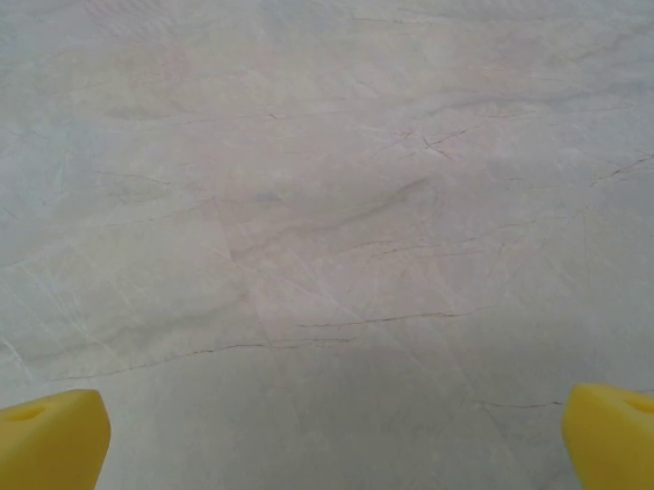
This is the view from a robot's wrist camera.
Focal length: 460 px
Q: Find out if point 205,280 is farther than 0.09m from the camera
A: yep
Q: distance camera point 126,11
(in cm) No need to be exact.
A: It's about 35cm away.
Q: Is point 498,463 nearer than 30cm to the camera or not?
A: yep
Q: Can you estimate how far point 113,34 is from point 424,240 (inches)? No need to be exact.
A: That's roughly 11in.
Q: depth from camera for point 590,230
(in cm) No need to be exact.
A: Depth: 18cm.
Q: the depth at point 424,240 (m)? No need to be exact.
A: The camera is 0.19m from point 424,240.
